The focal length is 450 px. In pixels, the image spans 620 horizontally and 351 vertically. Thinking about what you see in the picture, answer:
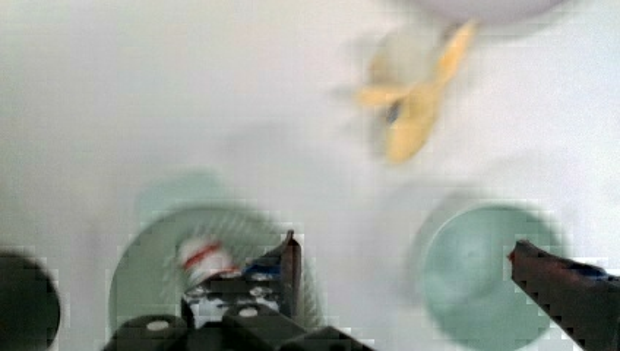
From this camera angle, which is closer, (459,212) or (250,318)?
(250,318)

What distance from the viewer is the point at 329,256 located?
1.408ft

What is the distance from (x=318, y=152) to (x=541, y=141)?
0.717ft

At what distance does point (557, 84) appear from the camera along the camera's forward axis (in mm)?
441

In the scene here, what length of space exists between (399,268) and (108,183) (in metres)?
0.284

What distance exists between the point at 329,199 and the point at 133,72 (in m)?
0.214

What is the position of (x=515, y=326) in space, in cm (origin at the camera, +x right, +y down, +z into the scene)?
(18.7, 14.7, 42.7)

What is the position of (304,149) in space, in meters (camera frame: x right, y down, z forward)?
(-0.011, -0.020, 0.425)

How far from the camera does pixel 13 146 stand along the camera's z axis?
0.409 m

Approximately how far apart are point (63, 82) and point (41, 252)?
0.156 metres

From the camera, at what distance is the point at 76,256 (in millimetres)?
416

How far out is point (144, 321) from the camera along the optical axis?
0.317 ft

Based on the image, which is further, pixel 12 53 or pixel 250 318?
pixel 12 53

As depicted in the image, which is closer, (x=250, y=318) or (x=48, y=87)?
(x=250, y=318)

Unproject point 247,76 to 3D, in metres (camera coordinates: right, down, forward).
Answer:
(-0.064, -0.087, 0.420)

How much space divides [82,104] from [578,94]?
46.8 cm

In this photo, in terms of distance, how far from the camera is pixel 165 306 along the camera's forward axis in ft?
1.355

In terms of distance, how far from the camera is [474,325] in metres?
0.431

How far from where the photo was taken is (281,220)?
16.80 inches

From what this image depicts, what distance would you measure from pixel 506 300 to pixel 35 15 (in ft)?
1.664

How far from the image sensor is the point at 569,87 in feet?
1.450
